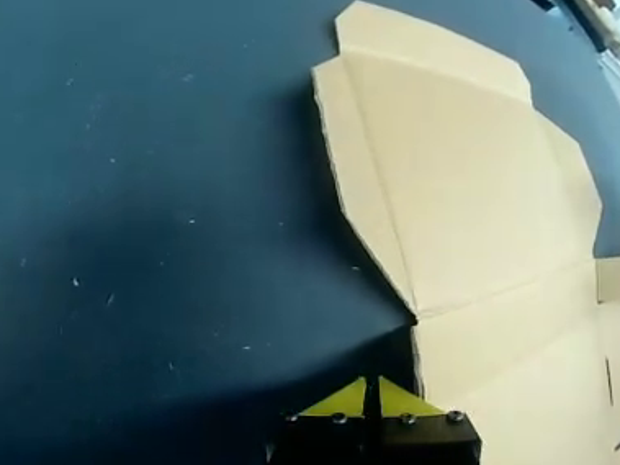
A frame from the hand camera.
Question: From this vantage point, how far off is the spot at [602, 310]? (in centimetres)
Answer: 19.8

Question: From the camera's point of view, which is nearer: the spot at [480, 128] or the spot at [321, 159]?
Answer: spot at [321, 159]

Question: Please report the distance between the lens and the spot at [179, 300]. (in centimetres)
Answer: 10.8

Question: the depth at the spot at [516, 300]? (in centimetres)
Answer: 15.8

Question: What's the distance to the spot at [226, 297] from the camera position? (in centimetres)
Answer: 11.4

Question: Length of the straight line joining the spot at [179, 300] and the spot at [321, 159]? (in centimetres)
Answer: 8.0

